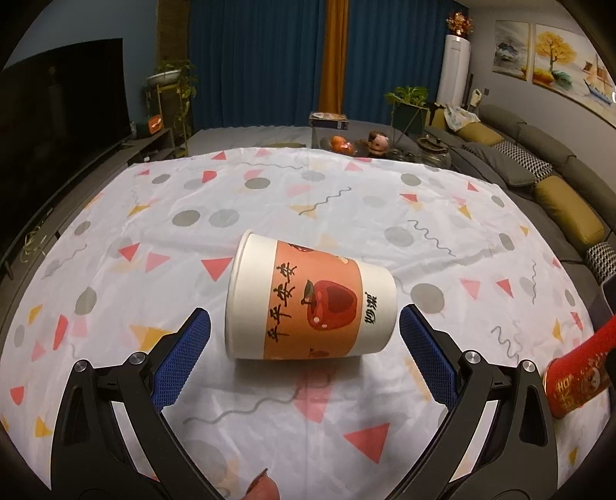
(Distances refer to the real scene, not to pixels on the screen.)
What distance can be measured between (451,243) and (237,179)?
273mm

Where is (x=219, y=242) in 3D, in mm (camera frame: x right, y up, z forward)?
(-79, 3, 204)

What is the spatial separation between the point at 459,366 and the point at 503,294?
178mm

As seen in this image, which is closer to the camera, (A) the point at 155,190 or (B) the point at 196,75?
(A) the point at 155,190

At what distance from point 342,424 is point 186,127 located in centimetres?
261.2

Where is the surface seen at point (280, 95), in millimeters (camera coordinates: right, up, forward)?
(-307, 1843, 2447)

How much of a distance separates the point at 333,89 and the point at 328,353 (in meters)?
3.040

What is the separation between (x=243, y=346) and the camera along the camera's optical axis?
0.096m

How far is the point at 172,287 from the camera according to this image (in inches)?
6.42

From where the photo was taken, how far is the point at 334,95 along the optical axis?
2459mm

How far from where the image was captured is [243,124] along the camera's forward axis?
8.757 ft

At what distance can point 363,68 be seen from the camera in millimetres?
2214

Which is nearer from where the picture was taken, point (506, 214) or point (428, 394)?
point (428, 394)

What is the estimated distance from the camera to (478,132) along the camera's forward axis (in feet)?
5.217

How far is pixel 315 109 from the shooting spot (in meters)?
2.594

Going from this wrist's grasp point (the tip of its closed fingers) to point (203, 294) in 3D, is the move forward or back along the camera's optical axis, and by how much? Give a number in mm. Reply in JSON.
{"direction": "forward", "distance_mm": 31}

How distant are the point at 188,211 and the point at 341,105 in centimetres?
294.4

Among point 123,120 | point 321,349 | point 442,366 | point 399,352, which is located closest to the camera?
point 442,366

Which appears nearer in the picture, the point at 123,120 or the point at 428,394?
the point at 428,394

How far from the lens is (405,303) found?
0.542 feet

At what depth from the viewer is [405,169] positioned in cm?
34.5

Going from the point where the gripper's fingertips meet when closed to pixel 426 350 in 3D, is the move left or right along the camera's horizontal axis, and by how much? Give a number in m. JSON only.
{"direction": "right", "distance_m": 0.050}

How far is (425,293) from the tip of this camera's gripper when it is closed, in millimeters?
107

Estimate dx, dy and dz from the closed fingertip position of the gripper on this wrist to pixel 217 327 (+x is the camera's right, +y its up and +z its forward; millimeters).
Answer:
(-59, -21, 13)

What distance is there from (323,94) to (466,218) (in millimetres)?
2848

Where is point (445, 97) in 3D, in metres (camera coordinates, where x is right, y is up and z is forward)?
(1.786, 1.887, 2.150)

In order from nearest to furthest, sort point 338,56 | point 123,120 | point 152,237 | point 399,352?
point 399,352 → point 152,237 → point 123,120 → point 338,56
